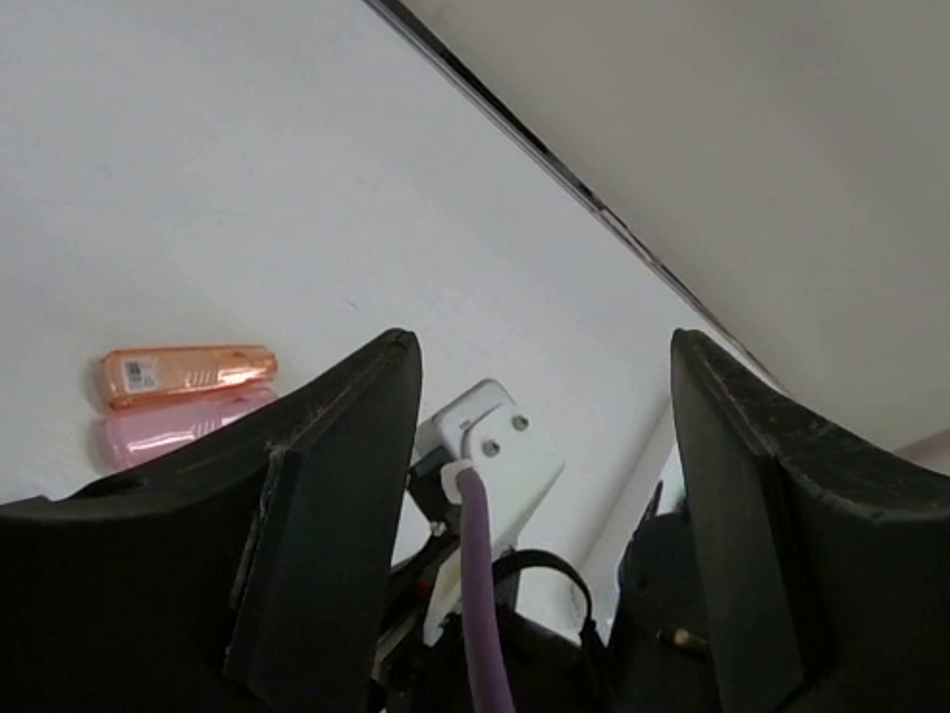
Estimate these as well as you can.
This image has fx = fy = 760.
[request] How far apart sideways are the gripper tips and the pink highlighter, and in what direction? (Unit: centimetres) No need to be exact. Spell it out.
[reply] Left: eighteen centimetres
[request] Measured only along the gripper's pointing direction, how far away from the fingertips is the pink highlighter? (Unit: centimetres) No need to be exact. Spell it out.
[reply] Seven centimetres
